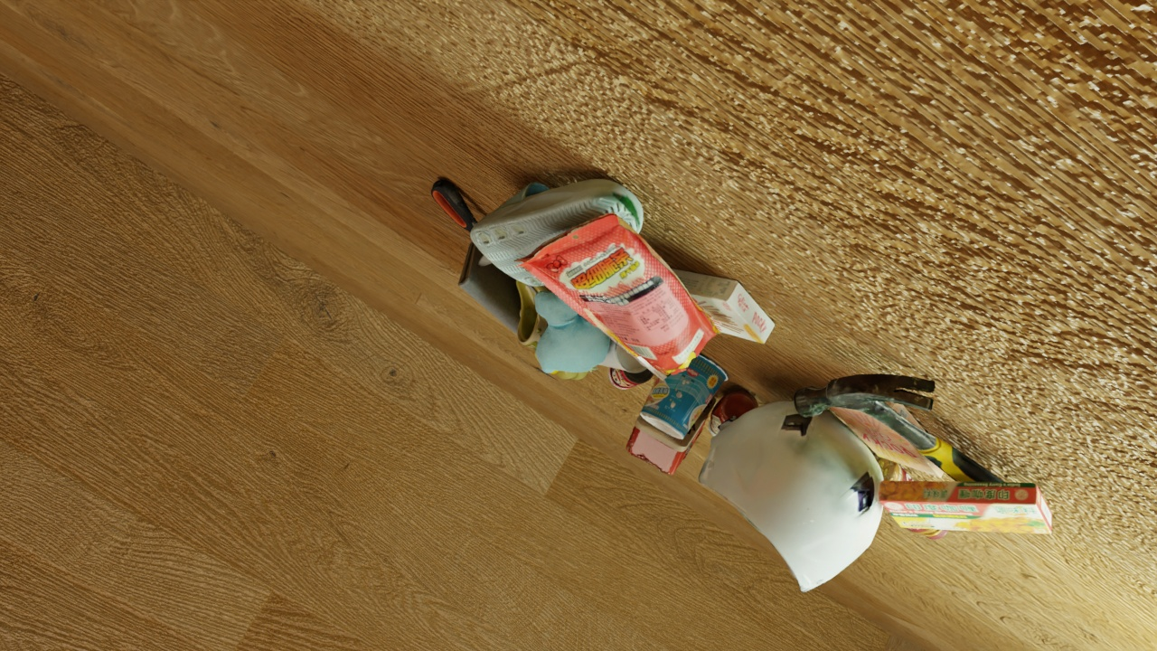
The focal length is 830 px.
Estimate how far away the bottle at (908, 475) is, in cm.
111.8
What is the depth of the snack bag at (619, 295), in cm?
82.3
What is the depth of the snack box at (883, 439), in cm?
94.4
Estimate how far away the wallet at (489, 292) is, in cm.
125.8
